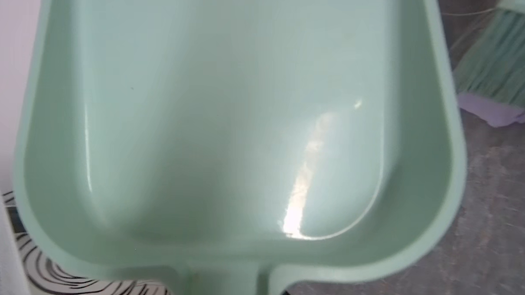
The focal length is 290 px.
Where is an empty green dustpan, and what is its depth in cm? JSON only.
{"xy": [237, 111], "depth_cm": 12.0}
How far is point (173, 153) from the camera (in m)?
0.120
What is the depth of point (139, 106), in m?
0.124
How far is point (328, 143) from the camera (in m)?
0.114
